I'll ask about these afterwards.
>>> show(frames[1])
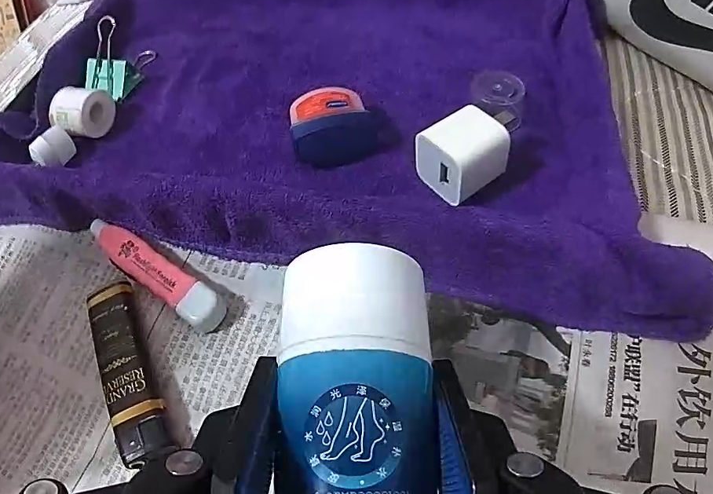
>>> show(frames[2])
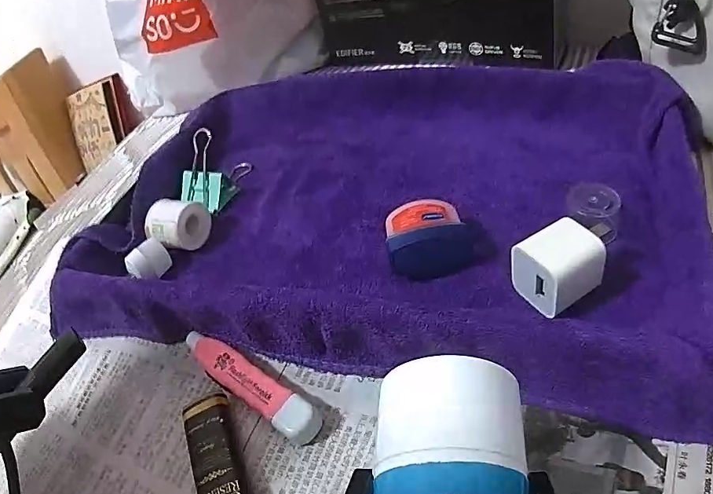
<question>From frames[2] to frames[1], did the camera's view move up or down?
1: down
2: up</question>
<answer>1</answer>
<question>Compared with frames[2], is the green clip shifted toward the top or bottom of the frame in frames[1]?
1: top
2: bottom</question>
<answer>1</answer>
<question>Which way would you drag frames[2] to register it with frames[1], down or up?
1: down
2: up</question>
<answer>2</answer>
